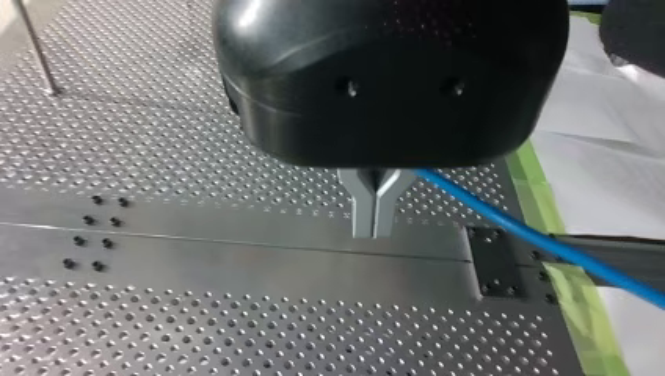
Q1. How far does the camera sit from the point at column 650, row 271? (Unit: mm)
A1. 599 millimeters

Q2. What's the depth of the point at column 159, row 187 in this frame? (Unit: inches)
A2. 23.2 inches

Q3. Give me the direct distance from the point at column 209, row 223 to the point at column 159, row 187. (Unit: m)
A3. 0.086 meters

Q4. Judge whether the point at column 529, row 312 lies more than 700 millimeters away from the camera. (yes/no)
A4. no

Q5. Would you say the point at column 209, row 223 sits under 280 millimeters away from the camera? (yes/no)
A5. no

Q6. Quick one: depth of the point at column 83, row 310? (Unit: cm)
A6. 47.3 centimeters

